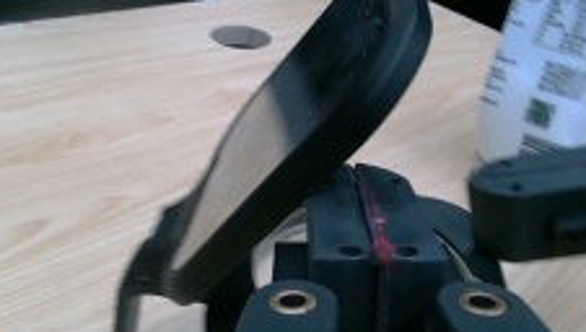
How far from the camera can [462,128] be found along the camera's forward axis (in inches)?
15.15

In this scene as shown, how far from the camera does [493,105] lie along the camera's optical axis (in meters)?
0.298

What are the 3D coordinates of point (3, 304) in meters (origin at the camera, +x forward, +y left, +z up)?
(0.219, 0.113, -0.054)

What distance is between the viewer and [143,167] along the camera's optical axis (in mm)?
304

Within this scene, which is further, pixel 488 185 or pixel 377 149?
pixel 377 149

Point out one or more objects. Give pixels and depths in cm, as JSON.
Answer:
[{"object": "lid", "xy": [307, 136], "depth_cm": 8.2}, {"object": "carton", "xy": [584, 14], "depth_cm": 26.4}]

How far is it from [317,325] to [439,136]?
1.055 feet

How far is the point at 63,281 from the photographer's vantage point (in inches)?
9.13

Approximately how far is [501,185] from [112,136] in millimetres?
244

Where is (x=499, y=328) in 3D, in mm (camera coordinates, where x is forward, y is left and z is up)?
(66, -24, -19)

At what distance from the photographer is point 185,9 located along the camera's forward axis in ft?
1.643

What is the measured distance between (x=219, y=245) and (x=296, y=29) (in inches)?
16.68

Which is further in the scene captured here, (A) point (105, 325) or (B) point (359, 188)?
(A) point (105, 325)

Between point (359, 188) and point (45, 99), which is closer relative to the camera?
point (359, 188)

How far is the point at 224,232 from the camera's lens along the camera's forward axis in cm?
9.2

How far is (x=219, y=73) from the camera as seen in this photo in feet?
1.330

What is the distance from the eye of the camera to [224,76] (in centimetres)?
40.4
